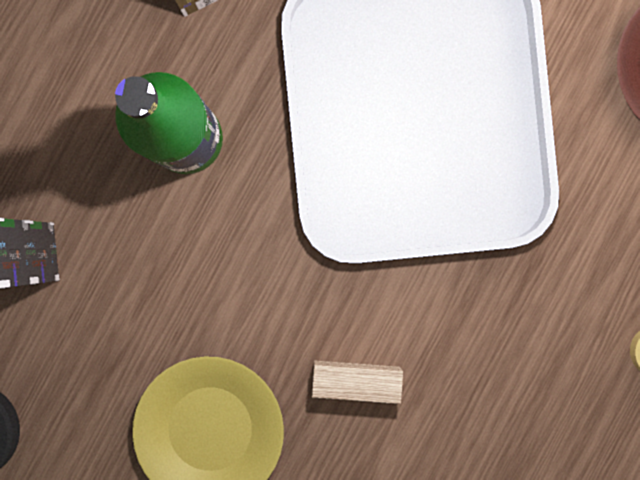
Range to the plate at (x=208, y=423)? I need it in cm. Number only.
Answer: 106.6
Does the camera see the block at (x=357, y=382) at a greater distance than the bottle at (x=167, y=122)? Answer yes or no.
Answer: yes
Where along the depth axis is the spot at (x=326, y=174), counting from the camera? I need it in cm. Number only.
Answer: 106.8
Can you tell how far the spot at (x=133, y=307) is from the camera? I need it in cm. Number only.
Answer: 107.0
